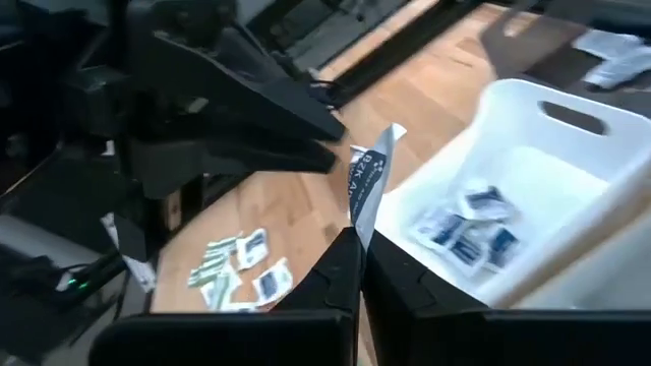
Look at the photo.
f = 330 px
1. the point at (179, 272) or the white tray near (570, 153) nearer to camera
The white tray near (570, 153).
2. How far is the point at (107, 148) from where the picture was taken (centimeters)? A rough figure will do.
14 centimeters.
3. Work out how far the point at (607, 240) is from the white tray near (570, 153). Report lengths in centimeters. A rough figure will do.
12 centimeters.
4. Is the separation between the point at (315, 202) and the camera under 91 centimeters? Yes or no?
Yes.
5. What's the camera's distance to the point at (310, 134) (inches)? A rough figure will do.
5 inches.
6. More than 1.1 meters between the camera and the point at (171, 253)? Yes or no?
No.
